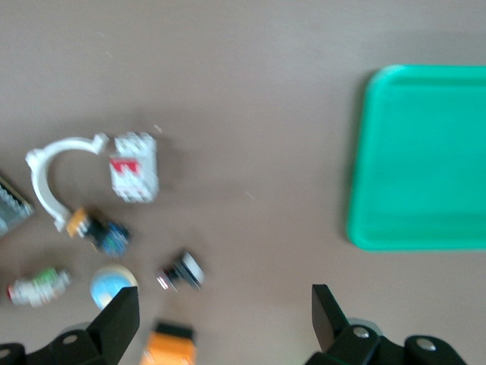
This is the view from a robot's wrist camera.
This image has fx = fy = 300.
<question>Estimate how much forward motion is left before the fingertips draw level with the green tray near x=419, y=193. (in centimeters) Don't use digits.</question>
<answer>twenty-nine centimetres</answer>
<question>quick one: wrist camera frame, up or down for the fingers to point at the green tray</question>
<answer>up</answer>
<question>Lateral shift needed to align the end effector with the green tray, in centimeters? Don't use digits.</question>
<answer>twenty-eight centimetres to the right</answer>
